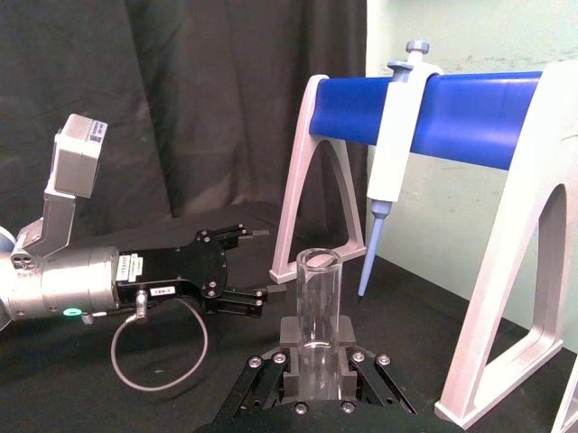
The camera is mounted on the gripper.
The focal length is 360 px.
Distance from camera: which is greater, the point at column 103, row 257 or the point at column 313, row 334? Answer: the point at column 103, row 257
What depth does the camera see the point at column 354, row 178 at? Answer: ~92 cm
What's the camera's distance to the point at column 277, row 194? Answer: ~85 cm
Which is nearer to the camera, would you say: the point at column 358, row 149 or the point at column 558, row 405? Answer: the point at column 558, row 405
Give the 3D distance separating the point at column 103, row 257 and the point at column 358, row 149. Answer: ~70 cm
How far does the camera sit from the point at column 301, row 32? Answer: ~75 cm
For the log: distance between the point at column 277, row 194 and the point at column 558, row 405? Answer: ~64 cm
